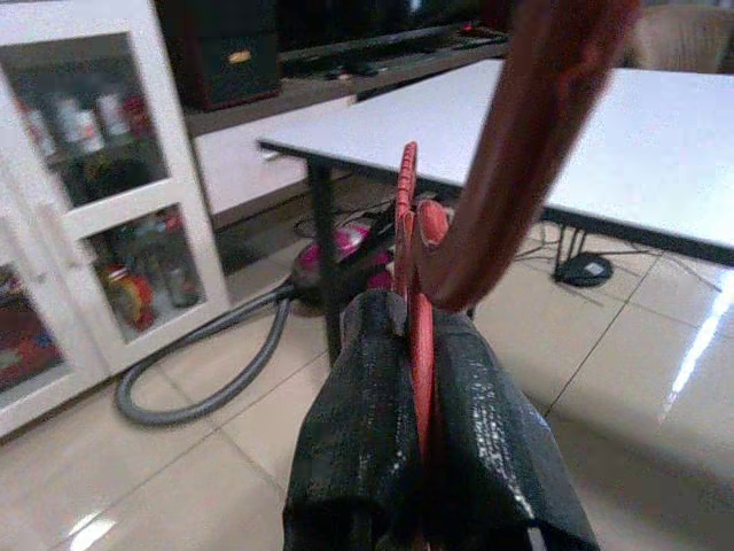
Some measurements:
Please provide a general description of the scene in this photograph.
The photograph shows an indoor room in which black gripper jaws hold a slender red object in the foreground. Behind them are a table with a white top, a white cabinet with glass doors, and a pink and dark vacuum cleaner with a flexible hose. Several dark cables and a round black device are also visible beneath the table.
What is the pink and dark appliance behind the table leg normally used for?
It is normally used for sucking up dust and dirt from floors.
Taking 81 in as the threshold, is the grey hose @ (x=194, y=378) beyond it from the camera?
Nope.
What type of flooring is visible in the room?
Glossy, light-coloured tiles
